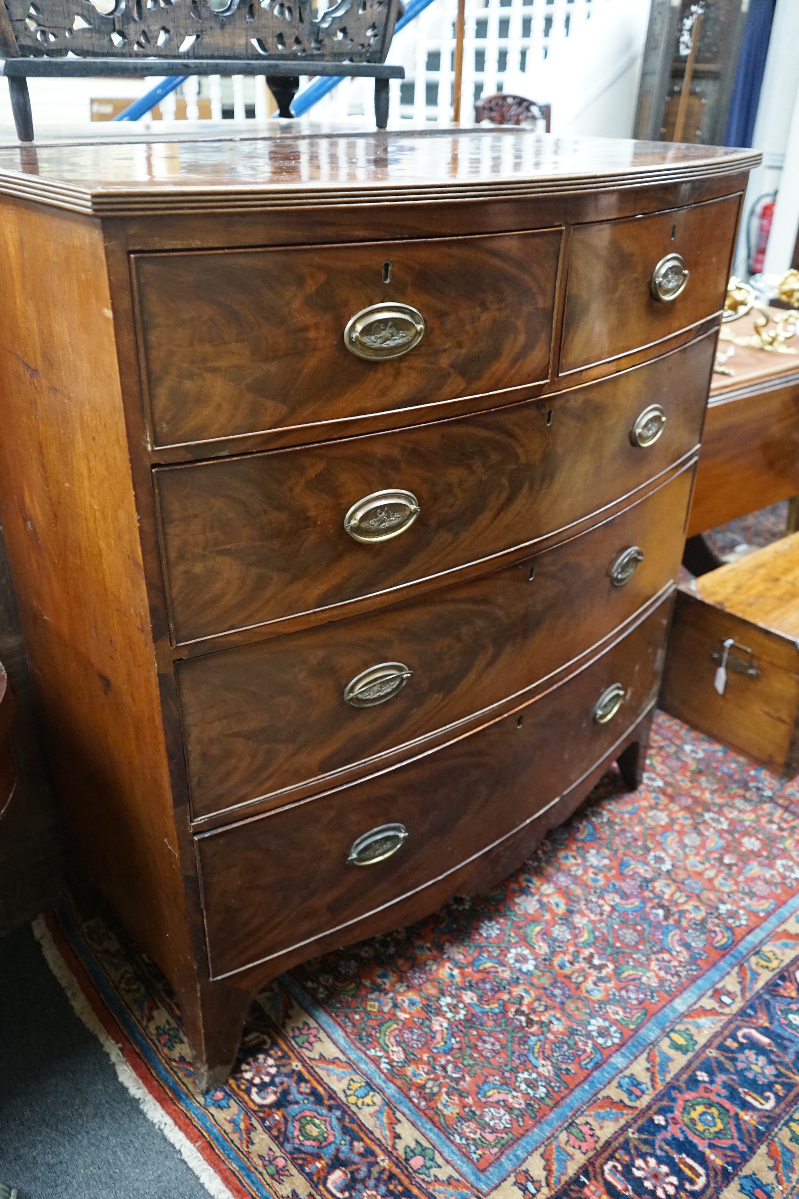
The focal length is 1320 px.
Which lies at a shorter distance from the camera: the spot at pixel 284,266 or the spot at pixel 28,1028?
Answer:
The closer one is the spot at pixel 284,266.
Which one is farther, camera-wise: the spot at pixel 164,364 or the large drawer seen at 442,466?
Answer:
Probably the large drawer seen at 442,466.
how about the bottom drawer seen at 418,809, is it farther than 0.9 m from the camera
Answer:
yes
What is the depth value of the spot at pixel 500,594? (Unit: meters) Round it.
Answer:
Depth: 2.1 m.
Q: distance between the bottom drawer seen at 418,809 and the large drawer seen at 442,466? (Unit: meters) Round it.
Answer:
That's roughly 0.6 m.
